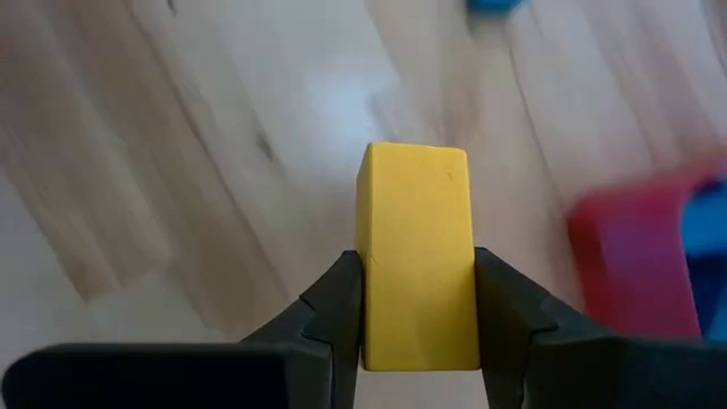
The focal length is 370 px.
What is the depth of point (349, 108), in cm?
17.8
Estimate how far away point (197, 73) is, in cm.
16.6
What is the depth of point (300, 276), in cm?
17.6
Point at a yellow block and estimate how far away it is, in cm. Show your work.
Position in the image: (415, 248)
Opposite edges: (409, 145), (421, 369)
Size in the image = sqrt((421 - 409)^2 + (369 - 145)^2) = 224 px
Actual size: about 5.7 cm
Depth = focal length * actual size / size in the image = 370 * 5.7 / 224 = 9.4 cm
